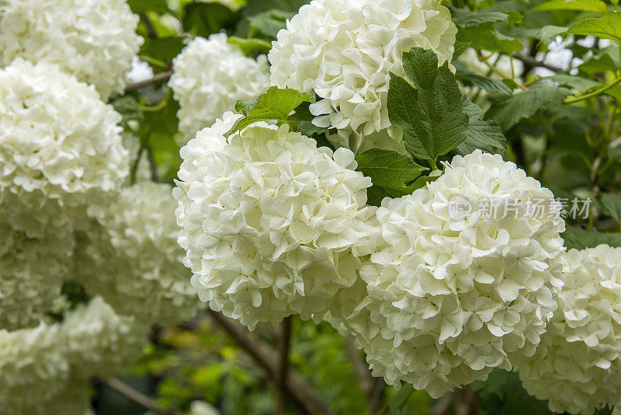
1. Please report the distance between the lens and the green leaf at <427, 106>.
The camera is 548mm from the green leaf at <427, 106>.
